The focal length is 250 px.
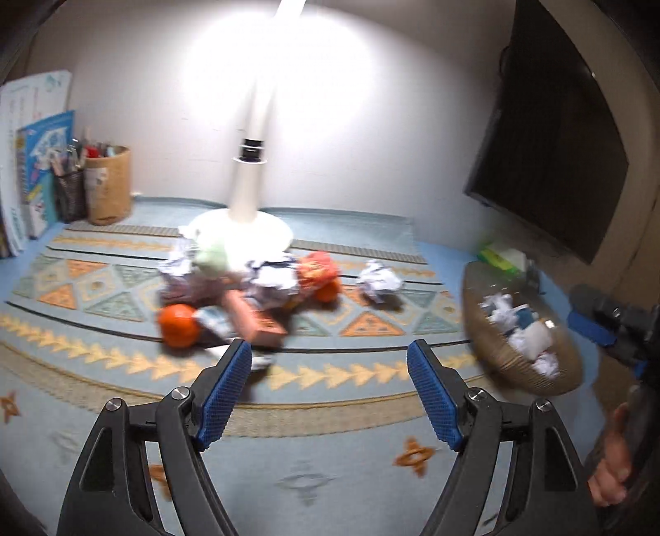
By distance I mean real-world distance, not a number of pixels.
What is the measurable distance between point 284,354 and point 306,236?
0.788ft

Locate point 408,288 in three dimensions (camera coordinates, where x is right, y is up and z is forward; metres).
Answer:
(0.126, -0.021, 0.382)

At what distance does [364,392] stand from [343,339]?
6.5 centimetres

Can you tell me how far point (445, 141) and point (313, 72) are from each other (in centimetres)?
28.6

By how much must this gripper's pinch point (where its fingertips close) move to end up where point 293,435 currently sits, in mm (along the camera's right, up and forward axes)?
(-26, -92, 40)

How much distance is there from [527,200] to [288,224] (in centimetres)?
50.6

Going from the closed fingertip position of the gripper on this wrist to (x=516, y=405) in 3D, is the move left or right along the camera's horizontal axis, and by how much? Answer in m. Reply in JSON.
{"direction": "right", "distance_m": 0.068}

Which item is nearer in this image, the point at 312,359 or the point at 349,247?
the point at 312,359

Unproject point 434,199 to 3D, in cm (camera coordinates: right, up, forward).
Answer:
(23.0, 16.4, 49.6)

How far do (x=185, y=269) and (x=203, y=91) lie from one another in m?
0.31

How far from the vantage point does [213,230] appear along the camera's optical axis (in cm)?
22.1

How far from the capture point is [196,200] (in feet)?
1.34

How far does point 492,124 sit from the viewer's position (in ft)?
1.01

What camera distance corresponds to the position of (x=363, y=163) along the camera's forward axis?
428 mm

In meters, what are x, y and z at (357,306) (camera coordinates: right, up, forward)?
(0.038, -0.039, 0.319)

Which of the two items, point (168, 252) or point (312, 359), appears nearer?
point (312, 359)

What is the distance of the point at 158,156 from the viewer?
1.125ft

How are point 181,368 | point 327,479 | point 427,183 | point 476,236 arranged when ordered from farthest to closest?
point 476,236 → point 427,183 → point 181,368 → point 327,479

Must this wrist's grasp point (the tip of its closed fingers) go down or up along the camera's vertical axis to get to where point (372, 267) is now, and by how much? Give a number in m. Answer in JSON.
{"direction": "up", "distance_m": 0.045}

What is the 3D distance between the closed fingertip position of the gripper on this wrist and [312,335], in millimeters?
134

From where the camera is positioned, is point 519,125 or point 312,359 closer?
point 312,359

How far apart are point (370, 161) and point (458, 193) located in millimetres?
226

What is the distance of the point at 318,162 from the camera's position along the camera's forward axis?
0.41 meters

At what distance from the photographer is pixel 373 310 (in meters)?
0.32

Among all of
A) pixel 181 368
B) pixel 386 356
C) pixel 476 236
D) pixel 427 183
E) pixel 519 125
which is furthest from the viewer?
pixel 476 236

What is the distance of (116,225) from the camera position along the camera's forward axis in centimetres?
31.1

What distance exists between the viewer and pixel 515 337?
0.840 feet
